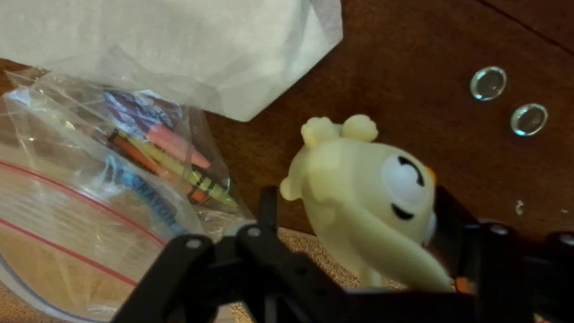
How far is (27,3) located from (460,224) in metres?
0.20

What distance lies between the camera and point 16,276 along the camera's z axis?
0.15 m

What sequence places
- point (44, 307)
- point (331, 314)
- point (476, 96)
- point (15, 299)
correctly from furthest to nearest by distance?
point (15, 299) → point (476, 96) → point (44, 307) → point (331, 314)

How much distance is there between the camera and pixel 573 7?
7.34 inches

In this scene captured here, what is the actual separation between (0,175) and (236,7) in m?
0.12

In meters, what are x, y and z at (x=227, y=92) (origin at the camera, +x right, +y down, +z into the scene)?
(-0.031, -0.035, 0.192)

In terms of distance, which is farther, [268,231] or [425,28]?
[425,28]

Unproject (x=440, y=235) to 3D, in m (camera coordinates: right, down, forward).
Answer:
(0.060, 0.029, 0.147)

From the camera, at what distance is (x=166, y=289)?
9.5cm

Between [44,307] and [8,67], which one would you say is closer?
[44,307]

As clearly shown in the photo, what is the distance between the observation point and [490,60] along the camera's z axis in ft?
0.64

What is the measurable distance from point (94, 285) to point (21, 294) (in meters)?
0.03

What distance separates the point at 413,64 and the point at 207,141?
114 millimetres

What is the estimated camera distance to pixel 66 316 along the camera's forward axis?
0.526 ft

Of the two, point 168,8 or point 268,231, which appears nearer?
point 268,231

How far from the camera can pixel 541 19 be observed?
0.617 feet

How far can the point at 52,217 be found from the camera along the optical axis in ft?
0.43

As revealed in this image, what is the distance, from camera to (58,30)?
0.17 m

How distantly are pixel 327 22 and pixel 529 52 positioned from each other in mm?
109

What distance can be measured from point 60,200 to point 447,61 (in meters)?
0.19

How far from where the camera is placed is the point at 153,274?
10.1 cm

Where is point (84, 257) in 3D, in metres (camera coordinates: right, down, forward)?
(-0.072, 0.034, 0.133)

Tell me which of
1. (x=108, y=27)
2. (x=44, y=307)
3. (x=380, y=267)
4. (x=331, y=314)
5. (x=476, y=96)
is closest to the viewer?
(x=331, y=314)
